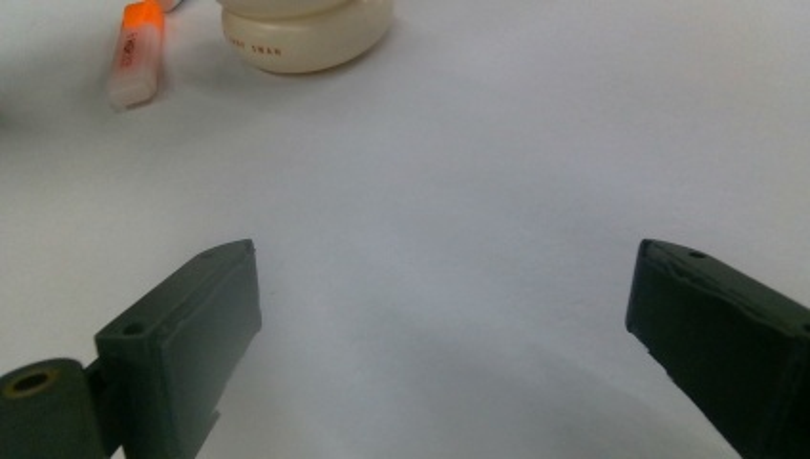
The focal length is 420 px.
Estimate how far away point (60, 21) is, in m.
0.321
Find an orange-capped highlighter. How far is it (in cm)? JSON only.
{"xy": [136, 62], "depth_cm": 24.0}
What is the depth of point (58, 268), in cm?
17.0
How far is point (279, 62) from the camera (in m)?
0.223
